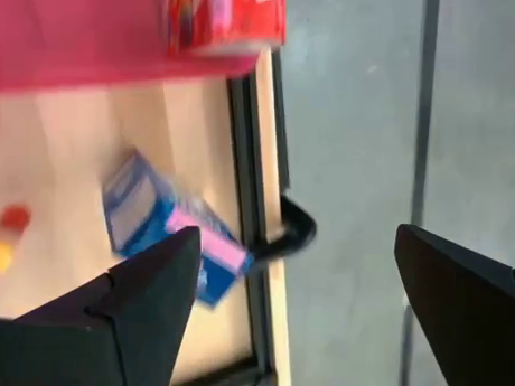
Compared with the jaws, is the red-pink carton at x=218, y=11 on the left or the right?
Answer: Confirmed: left.
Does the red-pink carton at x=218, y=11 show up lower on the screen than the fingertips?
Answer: No.
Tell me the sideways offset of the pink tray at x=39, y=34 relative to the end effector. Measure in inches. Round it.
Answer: For the pink tray at x=39, y=34: 7 inches to the left.
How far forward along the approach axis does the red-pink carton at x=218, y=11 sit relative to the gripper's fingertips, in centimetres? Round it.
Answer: Estimated 9 centimetres.
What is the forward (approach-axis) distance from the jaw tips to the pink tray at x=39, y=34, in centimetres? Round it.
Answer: Estimated 17 centimetres.
